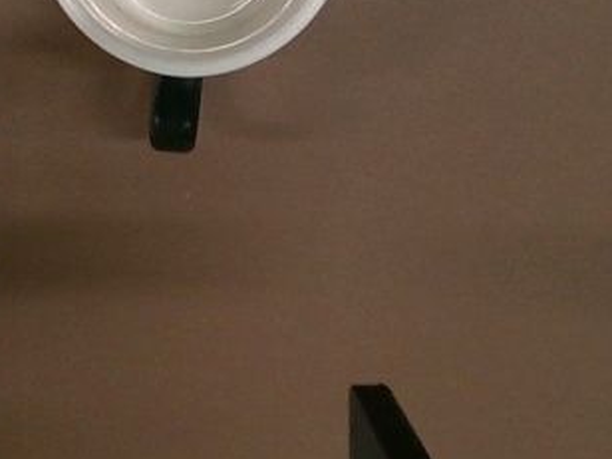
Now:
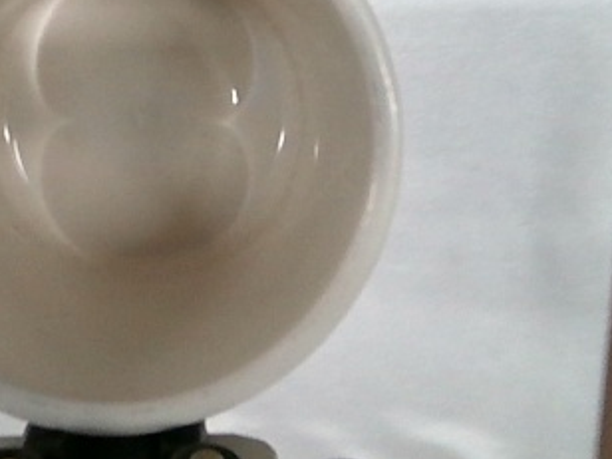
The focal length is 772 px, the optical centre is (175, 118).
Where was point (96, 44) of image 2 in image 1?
out of view
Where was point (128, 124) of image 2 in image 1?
out of view
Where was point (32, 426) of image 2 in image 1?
on the gripper
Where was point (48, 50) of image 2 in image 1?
out of view
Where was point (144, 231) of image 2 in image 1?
out of view
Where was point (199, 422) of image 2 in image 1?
on the gripper
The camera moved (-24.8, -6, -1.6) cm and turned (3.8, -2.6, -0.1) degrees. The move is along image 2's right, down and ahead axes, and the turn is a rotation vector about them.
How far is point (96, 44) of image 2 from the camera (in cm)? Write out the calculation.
Match in image 1: out of view, so can't triangulate
Depth ≈ 19.9 cm
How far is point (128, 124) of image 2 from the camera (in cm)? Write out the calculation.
Match in image 1: out of view, so can't triangulate
Depth ≈ 20.3 cm
